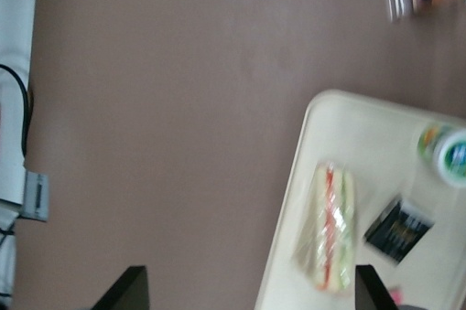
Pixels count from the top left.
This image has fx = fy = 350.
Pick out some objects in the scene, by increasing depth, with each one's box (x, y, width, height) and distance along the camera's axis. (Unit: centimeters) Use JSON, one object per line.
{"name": "small black packet", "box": [364, 198, 69, 66], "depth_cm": 43.1}
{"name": "wrapped sandwich", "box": [295, 164, 60, 129], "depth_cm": 45.7}

